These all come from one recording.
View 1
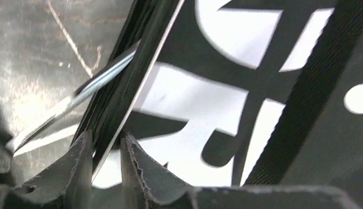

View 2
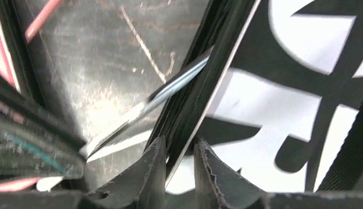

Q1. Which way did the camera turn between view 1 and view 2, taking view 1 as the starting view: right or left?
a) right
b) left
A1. b) left

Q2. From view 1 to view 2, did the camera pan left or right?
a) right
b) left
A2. b) left

